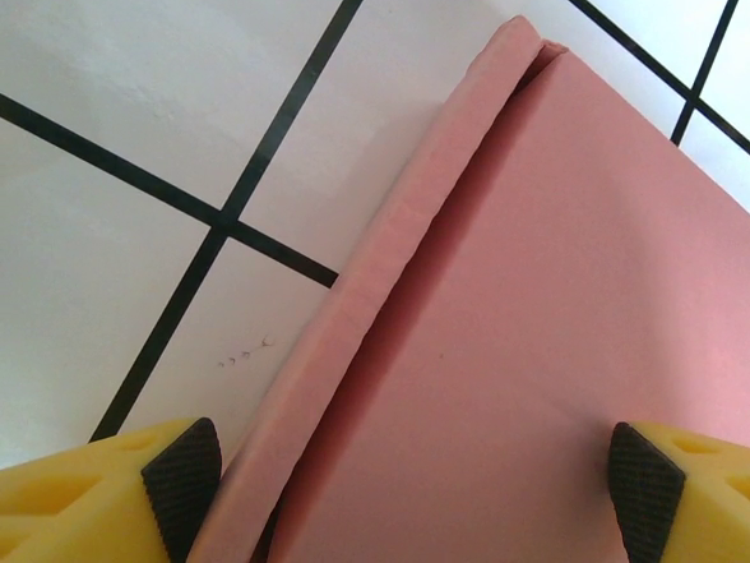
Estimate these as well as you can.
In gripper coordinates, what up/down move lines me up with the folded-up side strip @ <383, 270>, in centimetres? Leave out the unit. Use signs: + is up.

3.3

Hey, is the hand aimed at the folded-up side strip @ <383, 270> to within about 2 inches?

yes

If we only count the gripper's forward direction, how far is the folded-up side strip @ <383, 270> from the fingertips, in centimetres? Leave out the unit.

0.7

